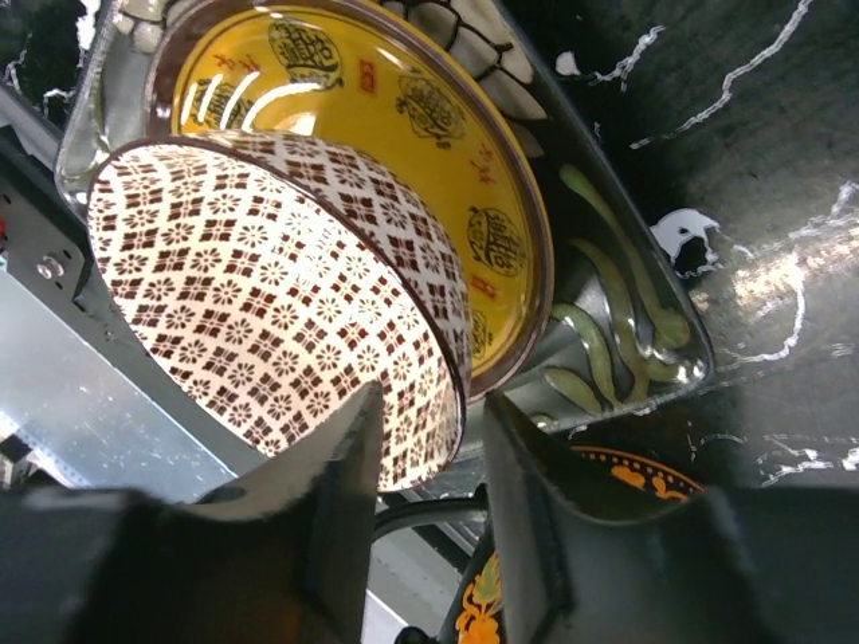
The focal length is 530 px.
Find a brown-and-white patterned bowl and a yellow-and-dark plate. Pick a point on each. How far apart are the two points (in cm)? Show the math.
Brown-and-white patterned bowl: at (255, 291), depth: about 17.3 cm
Yellow-and-dark plate: at (336, 70), depth: about 14.7 cm
Difference in the image plane: about 6.8 cm
Depth difference = 17.3 - 14.7 = 2.6 cm
Distance = sqrt(difference in the image plane^2 + depth difference^2) = sqrt(6.8^2 + 2.6^2) = 7.3 cm
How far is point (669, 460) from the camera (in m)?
0.205
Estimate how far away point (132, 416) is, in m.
0.415
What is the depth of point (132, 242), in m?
0.149
